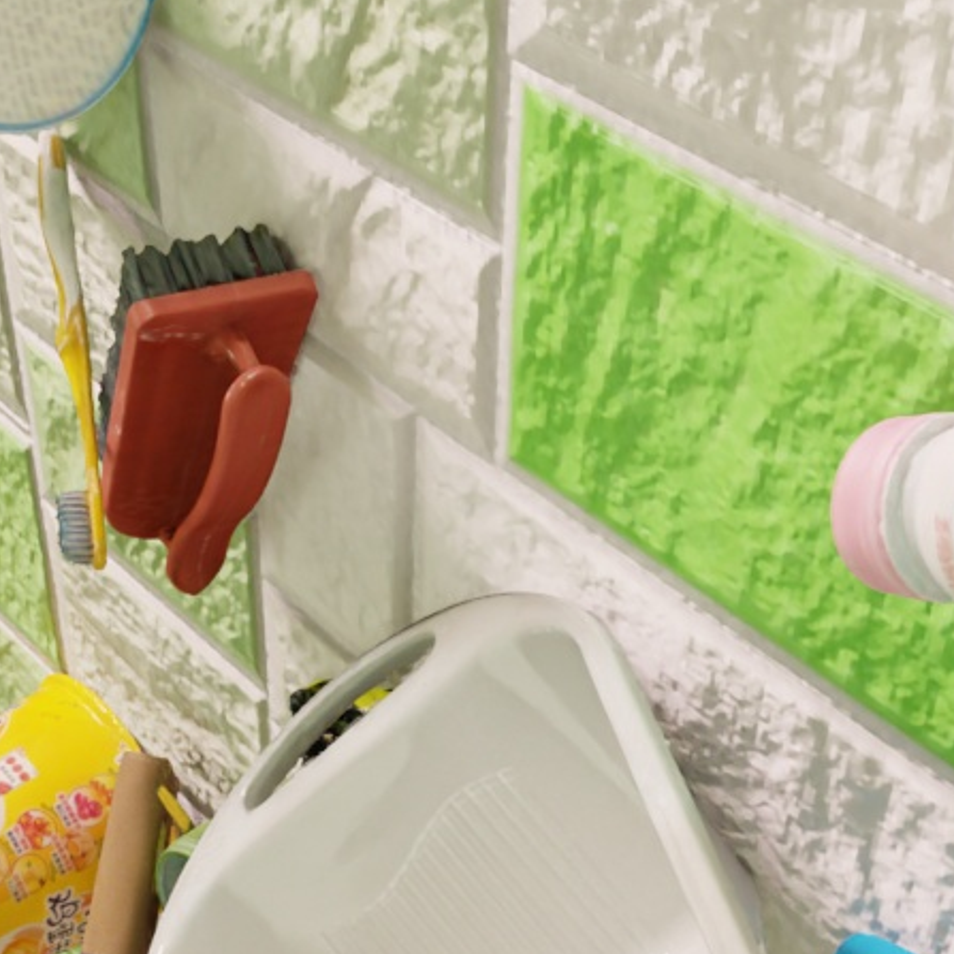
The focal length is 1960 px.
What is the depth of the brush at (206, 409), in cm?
67.7
